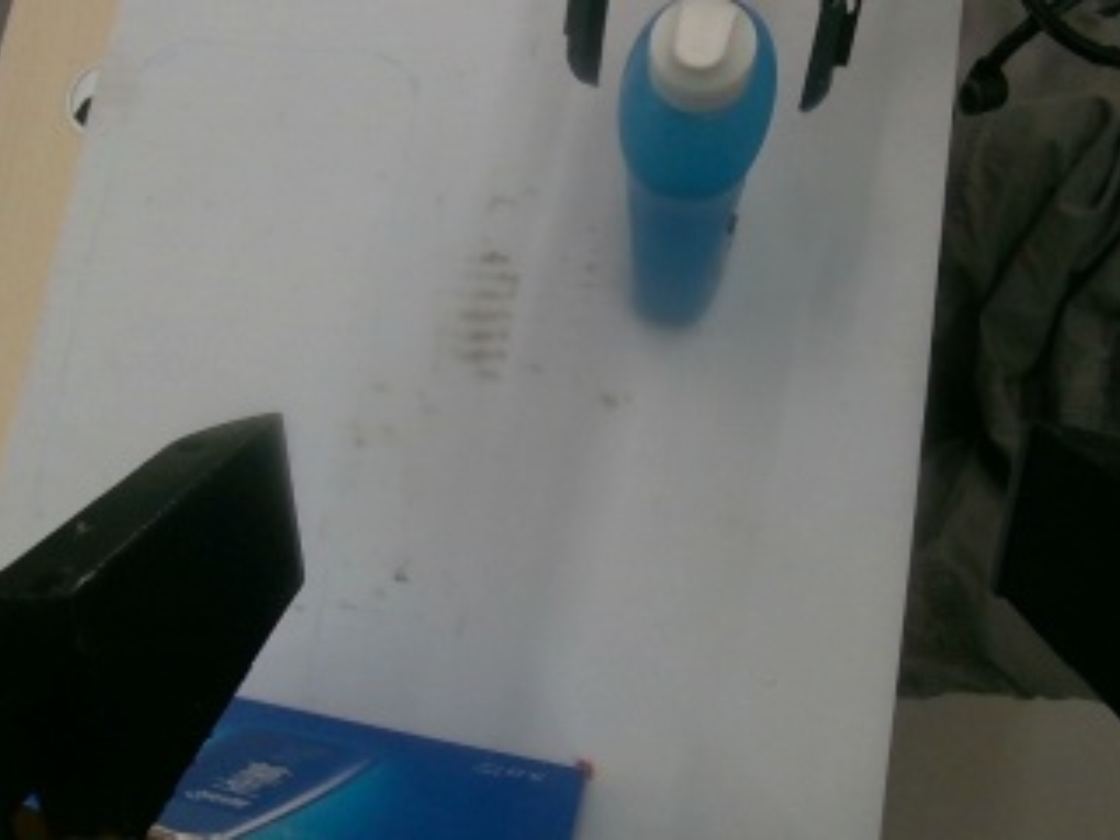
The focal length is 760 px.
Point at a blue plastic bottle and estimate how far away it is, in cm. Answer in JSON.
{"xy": [705, 68], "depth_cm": 22.2}
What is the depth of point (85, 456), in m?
0.431
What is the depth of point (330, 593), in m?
0.406
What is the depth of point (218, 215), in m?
0.447
